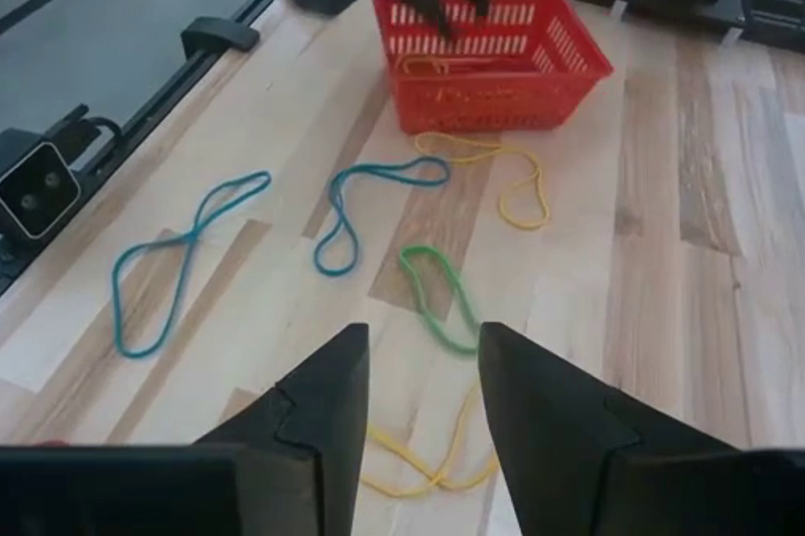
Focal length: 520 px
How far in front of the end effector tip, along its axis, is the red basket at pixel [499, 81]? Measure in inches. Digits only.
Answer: 10.4
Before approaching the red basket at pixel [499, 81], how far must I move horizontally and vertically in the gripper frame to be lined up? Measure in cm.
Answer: 6.9 to the right; 4.3 up
